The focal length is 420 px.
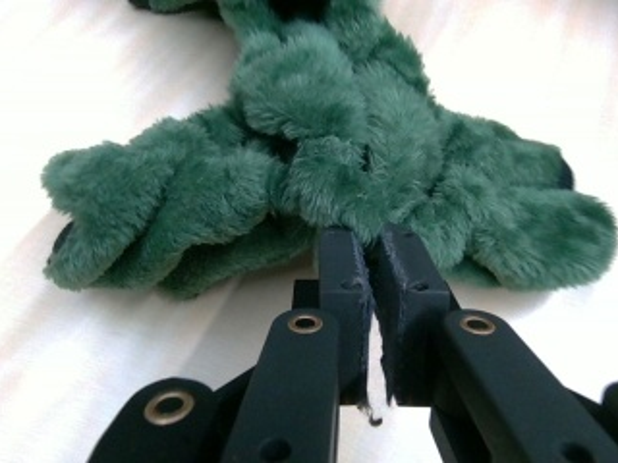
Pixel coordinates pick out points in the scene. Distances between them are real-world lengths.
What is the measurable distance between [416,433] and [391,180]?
82 millimetres

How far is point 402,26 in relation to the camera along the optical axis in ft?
0.709

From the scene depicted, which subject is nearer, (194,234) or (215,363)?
(194,234)

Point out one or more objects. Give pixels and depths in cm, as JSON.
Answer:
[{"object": "garment", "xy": [344, 164], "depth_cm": 10.3}]

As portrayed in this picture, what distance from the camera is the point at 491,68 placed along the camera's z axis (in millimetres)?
208

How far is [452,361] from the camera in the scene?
0.215 feet

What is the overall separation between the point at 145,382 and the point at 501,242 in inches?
4.74

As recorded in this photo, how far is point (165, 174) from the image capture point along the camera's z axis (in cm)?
10.8

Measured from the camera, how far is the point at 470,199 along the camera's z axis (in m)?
0.127

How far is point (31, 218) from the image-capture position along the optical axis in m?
0.156

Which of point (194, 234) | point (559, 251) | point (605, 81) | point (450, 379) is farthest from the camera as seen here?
point (605, 81)

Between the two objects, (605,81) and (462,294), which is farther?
(605,81)

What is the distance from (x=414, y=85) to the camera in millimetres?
148

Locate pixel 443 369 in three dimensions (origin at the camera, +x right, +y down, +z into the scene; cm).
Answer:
(2.3, 2.4, 7.1)

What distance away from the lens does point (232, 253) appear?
0.122 m

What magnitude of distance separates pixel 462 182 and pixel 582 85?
0.442ft

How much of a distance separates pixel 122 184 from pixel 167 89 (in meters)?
0.101

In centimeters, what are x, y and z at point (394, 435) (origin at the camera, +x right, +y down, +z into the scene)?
(2.8, 6.5, 13.3)
